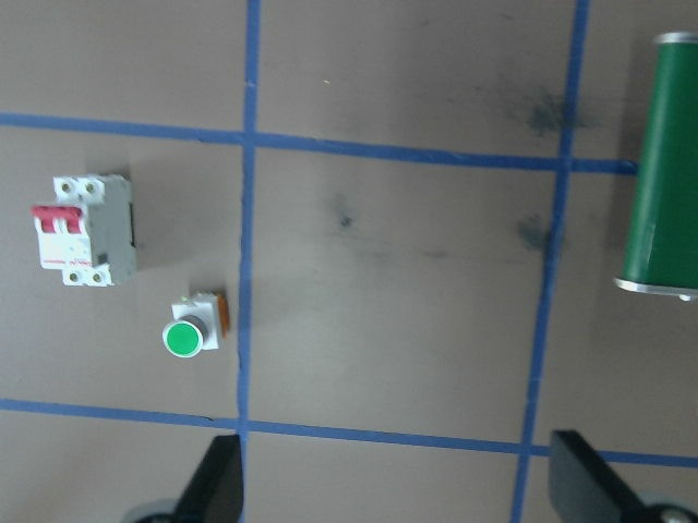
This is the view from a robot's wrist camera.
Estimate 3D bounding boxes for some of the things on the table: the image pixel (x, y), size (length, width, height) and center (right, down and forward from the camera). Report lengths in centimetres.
- white circuit breaker: [86, 234], [7.9, 3.9, 6.9], [-18.9, -2.3, 37.3] cm

